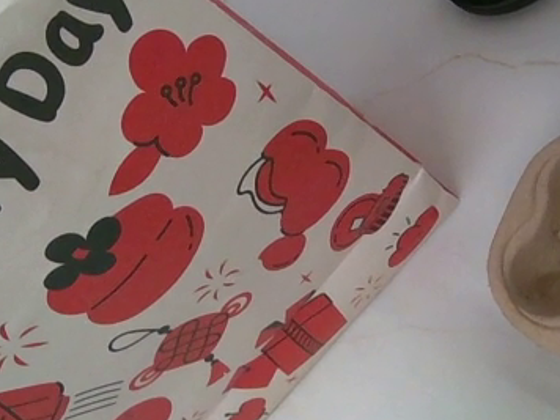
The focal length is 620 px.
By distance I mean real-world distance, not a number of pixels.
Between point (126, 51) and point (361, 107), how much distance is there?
24.9 cm

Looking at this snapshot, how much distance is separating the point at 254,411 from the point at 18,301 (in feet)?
0.622

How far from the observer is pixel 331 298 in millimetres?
333

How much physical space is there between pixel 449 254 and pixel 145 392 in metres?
0.178

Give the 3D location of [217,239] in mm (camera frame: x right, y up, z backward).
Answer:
(-25, -12, -253)

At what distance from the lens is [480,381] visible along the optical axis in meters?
0.312

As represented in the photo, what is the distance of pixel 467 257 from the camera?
336 millimetres

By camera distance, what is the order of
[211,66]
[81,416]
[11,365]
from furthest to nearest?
[81,416]
[11,365]
[211,66]

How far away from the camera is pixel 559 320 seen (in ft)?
0.836

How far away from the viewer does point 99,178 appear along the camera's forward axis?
7.95 inches

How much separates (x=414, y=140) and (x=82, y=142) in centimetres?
23.6

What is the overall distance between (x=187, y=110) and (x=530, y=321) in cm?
16.9

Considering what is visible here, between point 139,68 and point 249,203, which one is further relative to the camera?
point 249,203

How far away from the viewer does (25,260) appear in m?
0.205

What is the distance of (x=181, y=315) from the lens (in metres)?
0.269

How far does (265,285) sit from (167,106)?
11.8 cm

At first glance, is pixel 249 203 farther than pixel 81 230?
Yes

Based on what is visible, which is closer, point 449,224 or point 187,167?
point 187,167

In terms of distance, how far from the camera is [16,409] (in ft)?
0.802

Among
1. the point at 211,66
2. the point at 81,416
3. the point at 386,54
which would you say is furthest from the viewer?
the point at 386,54

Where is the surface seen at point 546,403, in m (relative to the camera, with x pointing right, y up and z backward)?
(0.133, -0.096, -0.290)

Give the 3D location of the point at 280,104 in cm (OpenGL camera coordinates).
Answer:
(0.1, 3.7, -22.4)

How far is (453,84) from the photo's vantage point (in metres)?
0.373
